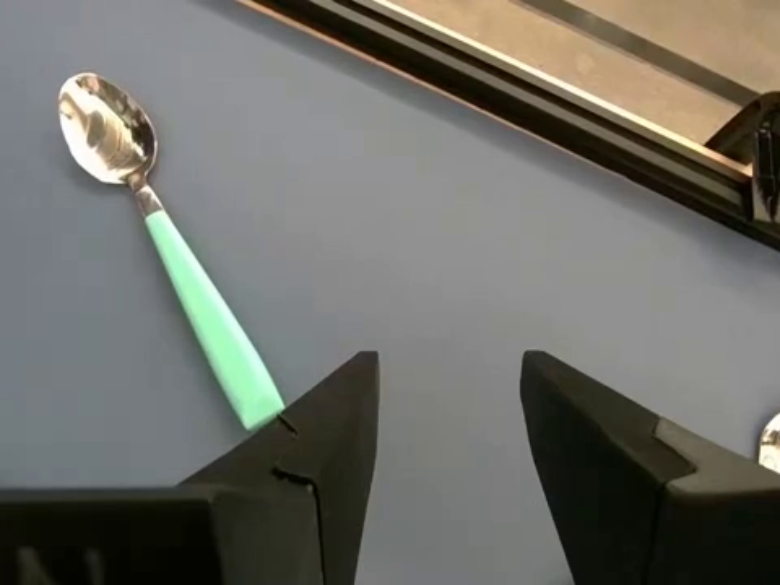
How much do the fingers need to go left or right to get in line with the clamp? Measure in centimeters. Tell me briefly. Something like 16.5 cm to the right.
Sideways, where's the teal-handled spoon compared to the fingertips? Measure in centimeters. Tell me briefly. Roughly 11.4 cm to the left for the teal-handled spoon.
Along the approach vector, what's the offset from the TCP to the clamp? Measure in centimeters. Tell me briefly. Roughly 17.2 cm.
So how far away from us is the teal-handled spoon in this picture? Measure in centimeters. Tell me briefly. It's roughly 23.5 cm from the lens.
